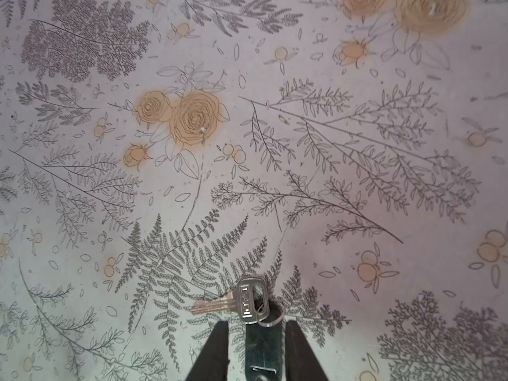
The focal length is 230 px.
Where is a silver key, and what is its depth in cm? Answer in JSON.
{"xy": [240, 302], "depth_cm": 14.8}
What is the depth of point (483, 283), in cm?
12.1
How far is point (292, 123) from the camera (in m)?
0.159
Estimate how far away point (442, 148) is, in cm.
13.6
